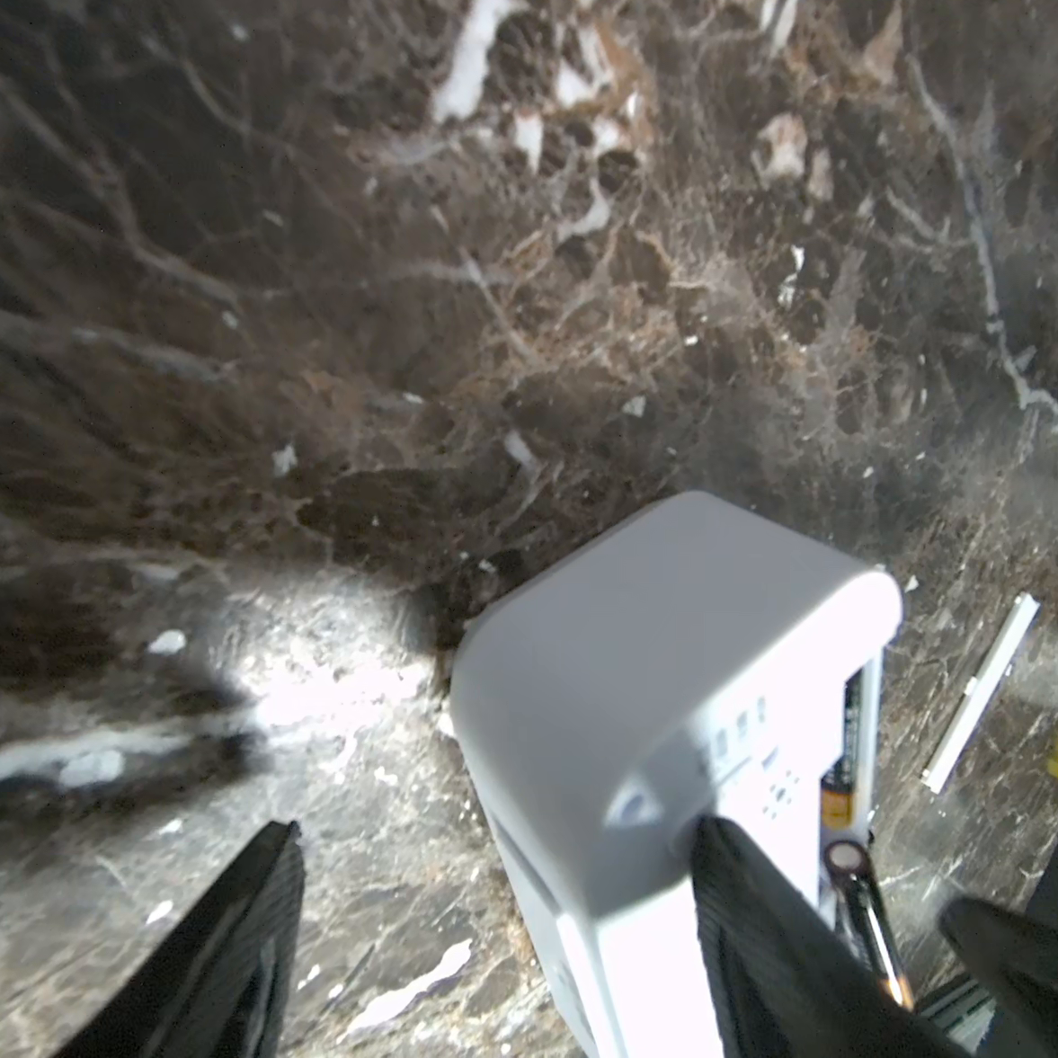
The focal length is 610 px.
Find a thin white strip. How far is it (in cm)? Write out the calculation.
Pixel: (985, 681)
Edges: (928, 787), (1031, 596)
Span in pixels = sqrt((1031 - 928)^2 + (787 - 596)^2) = 217 px
Physical span: about 9.7 cm
Distance = focal length * physical span / span in pixels = 610 * 9.7 / 217 = 27.3 cm
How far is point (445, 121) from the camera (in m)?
0.090
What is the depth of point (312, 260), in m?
0.086
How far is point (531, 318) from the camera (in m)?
0.107
